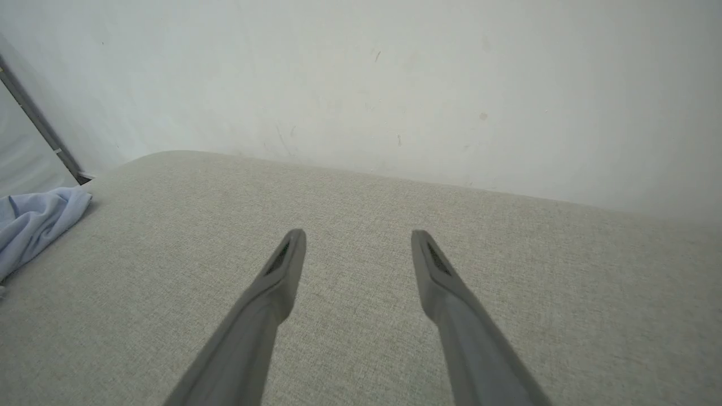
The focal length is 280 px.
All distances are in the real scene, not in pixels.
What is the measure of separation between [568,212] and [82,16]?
108.1 centimetres

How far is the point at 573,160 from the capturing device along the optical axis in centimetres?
36.0

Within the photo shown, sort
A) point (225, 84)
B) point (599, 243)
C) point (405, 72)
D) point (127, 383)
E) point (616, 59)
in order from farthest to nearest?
point (225, 84) > point (405, 72) > point (616, 59) > point (599, 243) > point (127, 383)

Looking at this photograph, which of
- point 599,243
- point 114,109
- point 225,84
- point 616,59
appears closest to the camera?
point 599,243

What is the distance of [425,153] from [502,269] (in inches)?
11.01

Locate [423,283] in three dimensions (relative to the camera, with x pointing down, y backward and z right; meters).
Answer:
(0.026, -0.089, 0.021)

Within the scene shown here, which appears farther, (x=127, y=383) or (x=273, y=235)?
(x=273, y=235)

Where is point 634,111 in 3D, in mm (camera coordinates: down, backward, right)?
(-103, -301, 313)

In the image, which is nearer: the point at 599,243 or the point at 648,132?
the point at 599,243

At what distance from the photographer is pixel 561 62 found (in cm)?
30.7

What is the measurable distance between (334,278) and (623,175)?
0.39m

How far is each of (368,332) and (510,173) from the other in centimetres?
34.5

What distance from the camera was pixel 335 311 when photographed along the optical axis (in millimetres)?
190

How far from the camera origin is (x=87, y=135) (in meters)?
1.08

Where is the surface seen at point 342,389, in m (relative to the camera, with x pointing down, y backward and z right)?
(0.102, -0.150, -0.009)

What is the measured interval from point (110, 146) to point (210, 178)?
98.8 centimetres

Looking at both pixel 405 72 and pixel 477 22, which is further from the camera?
pixel 405 72

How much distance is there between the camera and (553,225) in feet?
0.83

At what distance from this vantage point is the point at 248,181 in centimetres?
37.8

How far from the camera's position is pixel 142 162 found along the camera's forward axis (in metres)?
0.49

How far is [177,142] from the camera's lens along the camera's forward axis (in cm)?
79.2

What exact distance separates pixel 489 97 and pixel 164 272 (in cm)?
41.4

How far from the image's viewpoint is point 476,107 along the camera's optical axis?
14.92 inches
